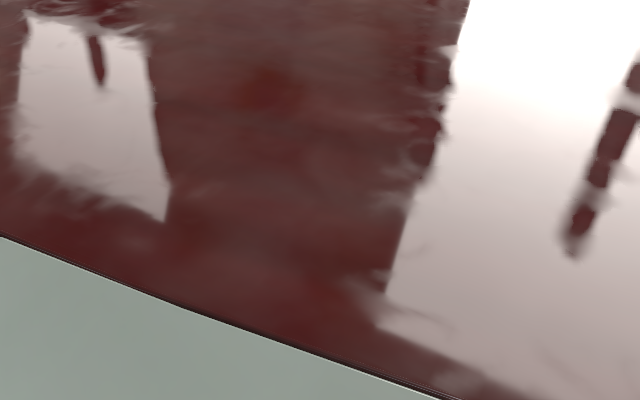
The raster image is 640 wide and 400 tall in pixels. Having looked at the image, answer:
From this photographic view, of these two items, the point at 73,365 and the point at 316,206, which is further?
the point at 316,206

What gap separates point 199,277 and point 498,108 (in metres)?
0.171

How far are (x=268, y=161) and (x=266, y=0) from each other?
202 millimetres

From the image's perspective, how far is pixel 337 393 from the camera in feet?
0.445

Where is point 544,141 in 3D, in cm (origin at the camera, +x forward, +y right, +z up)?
(23.6, 10.0, 2.6)

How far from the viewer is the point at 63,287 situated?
0.527ft

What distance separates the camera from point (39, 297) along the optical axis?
6.19 inches

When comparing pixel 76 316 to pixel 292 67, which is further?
pixel 292 67

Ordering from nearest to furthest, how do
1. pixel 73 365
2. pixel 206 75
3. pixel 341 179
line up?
1. pixel 73 365
2. pixel 341 179
3. pixel 206 75

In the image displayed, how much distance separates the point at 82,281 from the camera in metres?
0.163

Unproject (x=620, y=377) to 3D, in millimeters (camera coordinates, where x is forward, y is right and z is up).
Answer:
(142, 80, -47)

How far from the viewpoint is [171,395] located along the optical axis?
13.4 centimetres

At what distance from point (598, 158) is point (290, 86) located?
5.78 inches

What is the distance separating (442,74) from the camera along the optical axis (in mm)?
288

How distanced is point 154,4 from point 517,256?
0.978 ft

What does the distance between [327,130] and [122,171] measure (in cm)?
8.8

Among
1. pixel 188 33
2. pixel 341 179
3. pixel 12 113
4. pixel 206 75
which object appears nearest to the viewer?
pixel 341 179

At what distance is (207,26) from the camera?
1.090 ft

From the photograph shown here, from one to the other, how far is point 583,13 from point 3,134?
1.208ft

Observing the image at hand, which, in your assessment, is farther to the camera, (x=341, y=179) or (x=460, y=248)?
(x=341, y=179)

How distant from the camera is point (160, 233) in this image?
0.181m

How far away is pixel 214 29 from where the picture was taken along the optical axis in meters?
0.329

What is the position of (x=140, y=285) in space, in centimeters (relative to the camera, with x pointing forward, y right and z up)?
(16.2, -5.5, -2.6)
